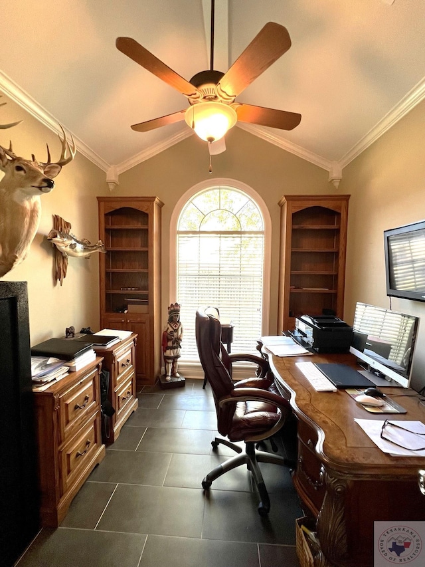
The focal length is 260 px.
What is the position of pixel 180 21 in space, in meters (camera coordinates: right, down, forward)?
(-0.24, -1.95, 1.92)

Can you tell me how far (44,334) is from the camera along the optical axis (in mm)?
2270

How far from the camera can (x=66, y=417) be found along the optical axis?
63.7 inches

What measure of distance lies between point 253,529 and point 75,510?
44.0 inches

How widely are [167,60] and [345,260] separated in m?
2.74

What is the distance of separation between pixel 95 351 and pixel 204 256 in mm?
1847

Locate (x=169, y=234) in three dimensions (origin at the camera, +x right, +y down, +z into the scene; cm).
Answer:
(-59, -67, 349)

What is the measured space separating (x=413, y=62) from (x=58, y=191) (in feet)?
9.72

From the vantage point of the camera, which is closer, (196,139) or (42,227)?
(42,227)

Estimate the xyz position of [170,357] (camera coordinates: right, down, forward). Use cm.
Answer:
(-54, 95, 327)

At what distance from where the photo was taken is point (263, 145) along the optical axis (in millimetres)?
3357

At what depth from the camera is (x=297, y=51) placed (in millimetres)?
1971

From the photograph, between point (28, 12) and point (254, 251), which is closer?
point (28, 12)

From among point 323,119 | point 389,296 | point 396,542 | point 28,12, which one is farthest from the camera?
point 323,119

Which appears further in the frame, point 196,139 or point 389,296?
point 196,139

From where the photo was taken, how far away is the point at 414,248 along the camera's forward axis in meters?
1.76

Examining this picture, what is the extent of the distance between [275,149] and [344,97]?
117 cm

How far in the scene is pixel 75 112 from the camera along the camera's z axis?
2.32 m

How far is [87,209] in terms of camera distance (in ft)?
9.82

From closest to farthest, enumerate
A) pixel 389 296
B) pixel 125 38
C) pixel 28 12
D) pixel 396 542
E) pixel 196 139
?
pixel 396 542 < pixel 125 38 < pixel 28 12 < pixel 389 296 < pixel 196 139

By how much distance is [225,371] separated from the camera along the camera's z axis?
1.66m

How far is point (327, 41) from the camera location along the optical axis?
1.83 metres

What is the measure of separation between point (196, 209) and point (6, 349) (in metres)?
2.71
